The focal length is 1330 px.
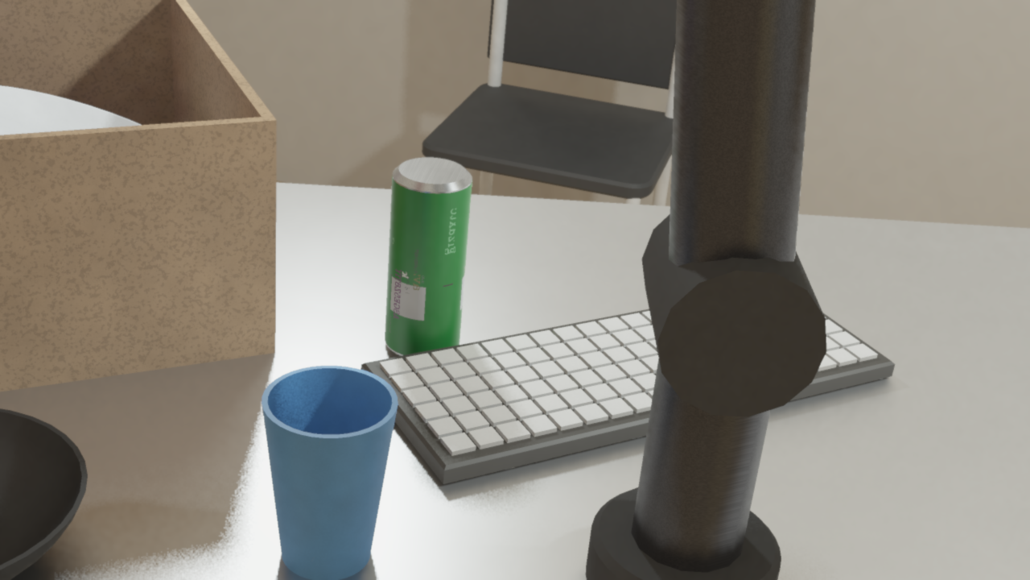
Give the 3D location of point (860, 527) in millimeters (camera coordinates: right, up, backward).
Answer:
(207, -142, -800)

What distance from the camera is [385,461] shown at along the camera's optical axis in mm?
700

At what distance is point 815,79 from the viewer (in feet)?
9.557

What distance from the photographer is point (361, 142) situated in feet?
10.795

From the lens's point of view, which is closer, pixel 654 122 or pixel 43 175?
pixel 43 175

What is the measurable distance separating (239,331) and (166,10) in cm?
32.2

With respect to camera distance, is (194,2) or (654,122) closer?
(654,122)

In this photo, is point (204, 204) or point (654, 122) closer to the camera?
point (204, 204)

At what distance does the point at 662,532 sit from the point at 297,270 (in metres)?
0.444

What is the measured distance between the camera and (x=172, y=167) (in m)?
0.827

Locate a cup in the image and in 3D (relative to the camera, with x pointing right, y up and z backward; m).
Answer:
(327, 468), at (-0.094, -0.090, -0.672)

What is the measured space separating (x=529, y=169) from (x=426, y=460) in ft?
5.378

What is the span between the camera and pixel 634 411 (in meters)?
0.867

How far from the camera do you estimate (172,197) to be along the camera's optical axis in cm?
83.7

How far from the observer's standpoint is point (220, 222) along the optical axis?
858 mm

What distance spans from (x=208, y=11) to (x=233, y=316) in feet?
8.279

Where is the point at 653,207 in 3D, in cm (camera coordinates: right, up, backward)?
(12.4, 7.4, -119.9)

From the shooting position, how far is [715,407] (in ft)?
2.074
